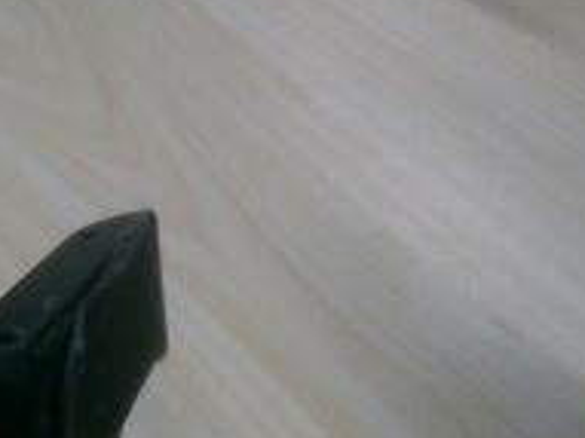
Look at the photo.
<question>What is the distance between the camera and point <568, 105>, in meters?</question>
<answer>0.159 m</answer>
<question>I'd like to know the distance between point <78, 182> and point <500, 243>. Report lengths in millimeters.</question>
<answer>117 mm</answer>
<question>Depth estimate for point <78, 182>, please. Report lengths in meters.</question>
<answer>0.192 m</answer>
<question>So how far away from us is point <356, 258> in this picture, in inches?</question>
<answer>6.2 in</answer>
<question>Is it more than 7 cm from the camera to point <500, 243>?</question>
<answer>yep</answer>
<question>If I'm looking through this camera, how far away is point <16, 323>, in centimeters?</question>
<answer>7.0 cm</answer>
